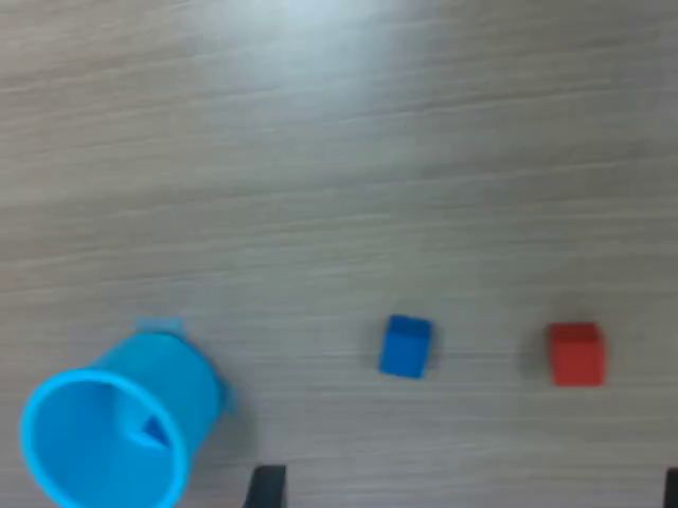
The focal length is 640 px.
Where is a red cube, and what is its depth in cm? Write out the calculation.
Pixel: (575, 343)
Edges: (576, 323), (576, 385)
Size in pixels = 385 - 323 = 62 px
Actual size ≈ 3.4 cm
Distance = focal length × actual size / size in pixels = 640 × 3.4 / 62 = 35.1 cm
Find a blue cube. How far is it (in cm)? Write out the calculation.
Pixel: (406, 346)
Edges: (400, 375), (411, 318)
Size in pixels = √((411 - 400)² + (375 - 318)²) = 58 px
Actual size ≈ 3.4 cm
Distance = focal length × actual size / size in pixels = 640 × 3.4 / 58 = 37.5 cm
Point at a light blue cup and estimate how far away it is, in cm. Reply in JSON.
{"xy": [113, 429], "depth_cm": 43.3}
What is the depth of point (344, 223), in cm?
37.2
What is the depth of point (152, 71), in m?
0.367
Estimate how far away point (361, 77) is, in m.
0.346
